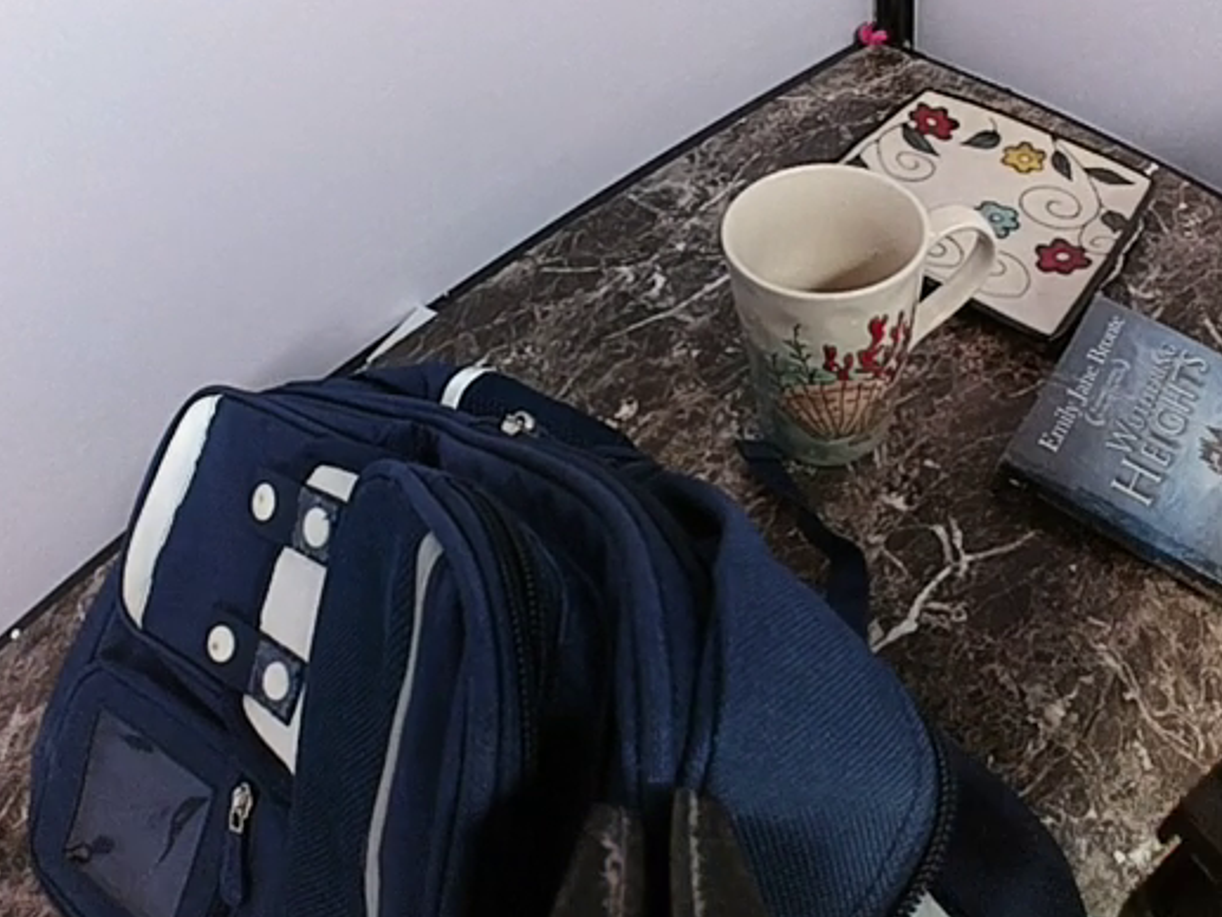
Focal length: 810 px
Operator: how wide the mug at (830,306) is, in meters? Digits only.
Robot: 0.105
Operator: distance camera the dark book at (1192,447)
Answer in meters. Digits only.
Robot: 0.364
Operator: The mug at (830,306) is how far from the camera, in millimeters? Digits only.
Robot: 321
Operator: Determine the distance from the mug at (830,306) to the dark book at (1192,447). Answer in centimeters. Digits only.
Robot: 23.1
